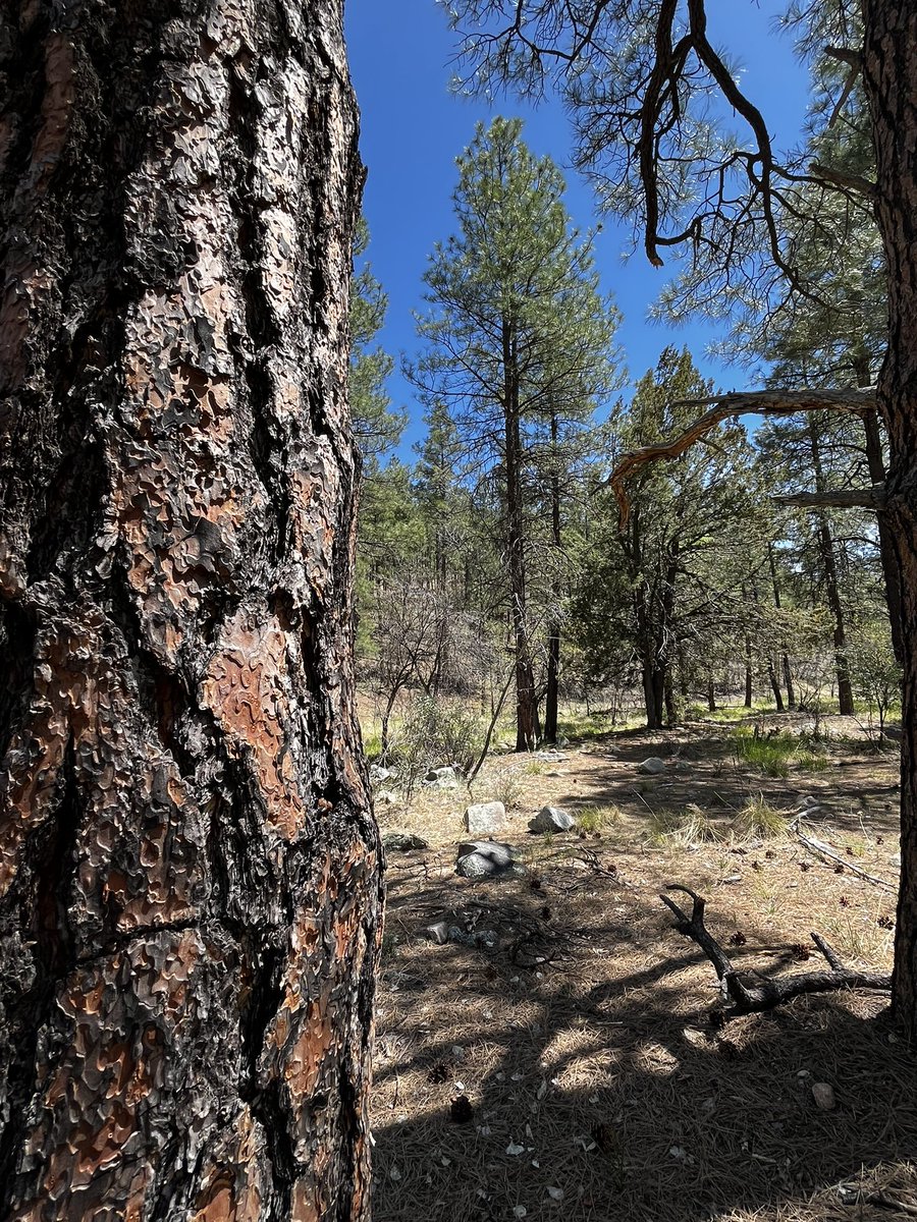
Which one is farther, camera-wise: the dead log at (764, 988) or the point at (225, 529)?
That's the dead log at (764, 988).
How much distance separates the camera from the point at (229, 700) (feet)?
4.4 feet, roughly.
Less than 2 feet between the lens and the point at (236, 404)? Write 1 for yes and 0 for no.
0
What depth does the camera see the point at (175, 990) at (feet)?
Estimated at 4.1 feet.
